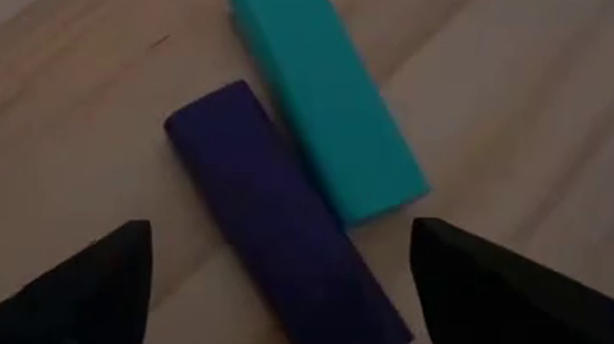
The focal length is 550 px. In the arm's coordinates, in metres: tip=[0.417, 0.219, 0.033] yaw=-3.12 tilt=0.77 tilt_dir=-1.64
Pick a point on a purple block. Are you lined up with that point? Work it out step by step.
Purple block: at (282, 236)
Spot straight below the gripper: (275, 258)
Error right in the image ~ 0.002 m
Error up in the image ~ 0.005 m
Image right, in the arm's axes = (cos(yaw), sin(yaw)) = (cos(-3.12), sin(-3.12)) = (-1.000, -0.022)
Image up, in the arm's axes = (-sin(yaw), cos(yaw)) = (0.022, -1.000)
Move = error right * image right + error up * image up = 0.002 * (-1.000, -0.022) + 0.005 * (0.022, -1.000) = (-0.002, -0.005) m
Goal = tip + move = (0.417, 0.219) + (-0.002, -0.005) = (0.415, 0.214) m
Length of the move = sqrt((-0.002)**2 + (-0.005)**2) = 0.005 m
Lined up (within 0.02 m)? 0.005 < 0.02, so yes
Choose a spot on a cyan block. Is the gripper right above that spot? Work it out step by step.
Cyan block: at (326, 93)
Spot straight below the gripper: (275, 258)
Error right in the image ~ 0.014 m
Error up in the image ~ 0.041 m
Image right, in the arm's axes = (cos(yaw), sin(yaw)) = (cos(-3.12), sin(-3.12)) = (-1.000, -0.022)
Image up, in the arm's axes = (-sin(yaw), cos(yaw)) = (0.022, -1.000)
Move = error right * image right + error up * image up = 0.014 * (-1.000, -0.022) + 0.041 * (0.022, -1.000) = (-0.013, -0.041) m
Goal = tip + move = (0.417, 0.219) + (-0.013, -0.041) = (0.404, 0.178) m
Length of the move = sqrt((-0.013)**2 + (-0.041)**2) = 0.043 m
Lined up (within 0.02 m)? 0.043 >= 0.02, so no
